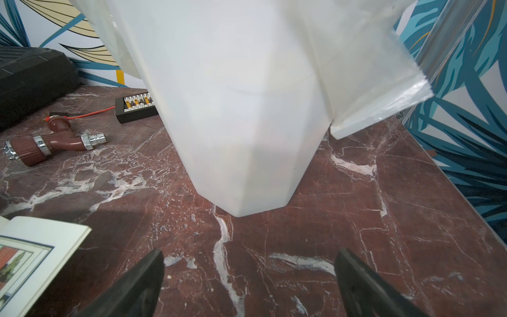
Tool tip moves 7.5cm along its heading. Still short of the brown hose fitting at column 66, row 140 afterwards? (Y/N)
Y.
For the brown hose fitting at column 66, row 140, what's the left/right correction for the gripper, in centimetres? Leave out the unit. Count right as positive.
-28.2
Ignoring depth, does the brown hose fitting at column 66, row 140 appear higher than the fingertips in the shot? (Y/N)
Y.
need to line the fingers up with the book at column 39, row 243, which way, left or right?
left
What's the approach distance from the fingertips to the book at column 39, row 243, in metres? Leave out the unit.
0.030
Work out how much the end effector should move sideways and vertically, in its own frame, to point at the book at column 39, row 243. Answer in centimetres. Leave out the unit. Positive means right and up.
[-16.2, -3.0]
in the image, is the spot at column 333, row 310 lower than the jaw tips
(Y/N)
Y.
